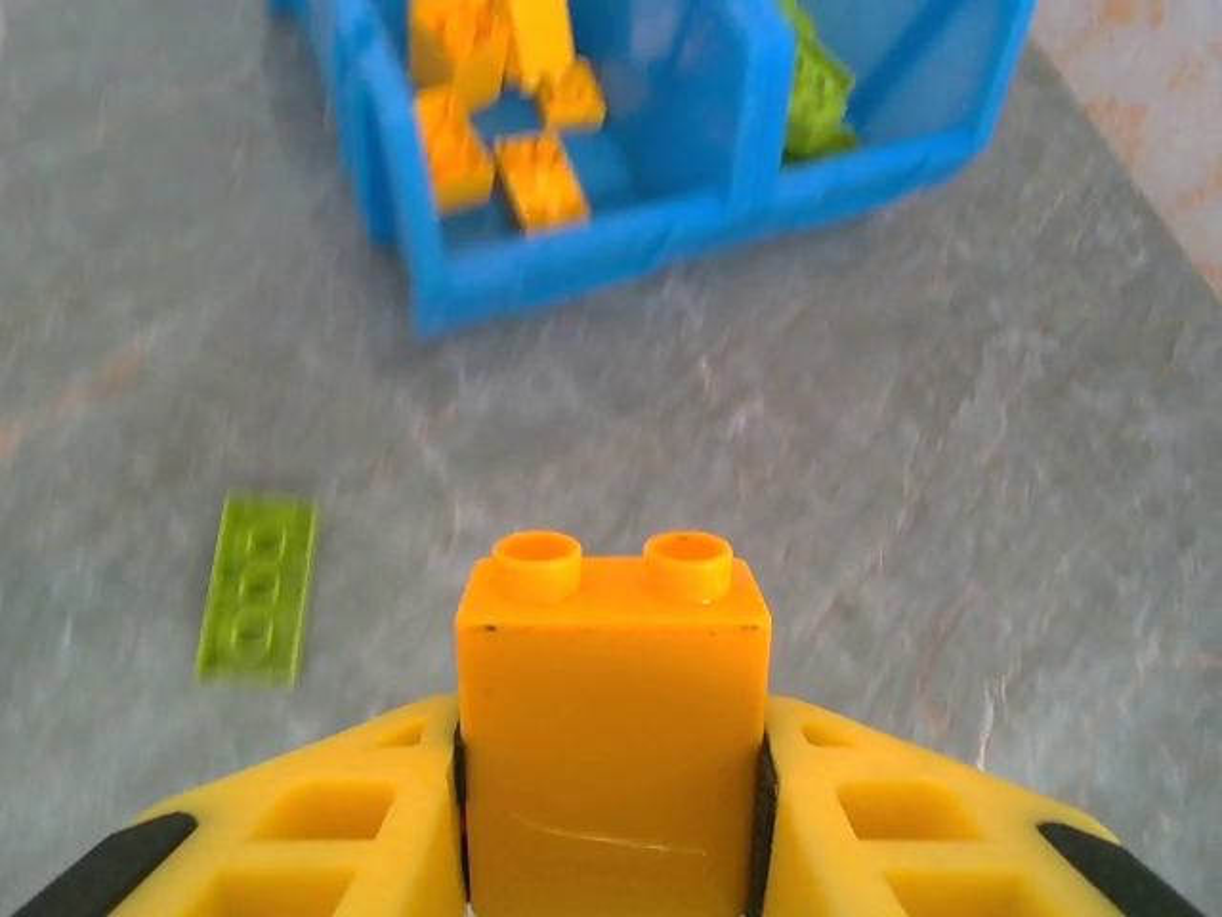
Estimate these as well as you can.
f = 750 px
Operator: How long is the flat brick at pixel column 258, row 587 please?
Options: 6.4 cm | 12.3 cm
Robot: 6.4 cm
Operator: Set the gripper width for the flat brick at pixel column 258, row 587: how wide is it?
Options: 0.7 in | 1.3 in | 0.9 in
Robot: 1.3 in
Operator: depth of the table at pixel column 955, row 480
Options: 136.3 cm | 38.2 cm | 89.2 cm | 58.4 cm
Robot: 38.2 cm
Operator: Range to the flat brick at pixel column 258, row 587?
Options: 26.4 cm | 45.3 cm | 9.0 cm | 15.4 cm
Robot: 26.4 cm
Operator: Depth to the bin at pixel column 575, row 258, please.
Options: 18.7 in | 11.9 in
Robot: 11.9 in
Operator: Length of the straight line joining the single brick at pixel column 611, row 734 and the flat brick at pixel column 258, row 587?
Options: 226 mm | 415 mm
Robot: 226 mm
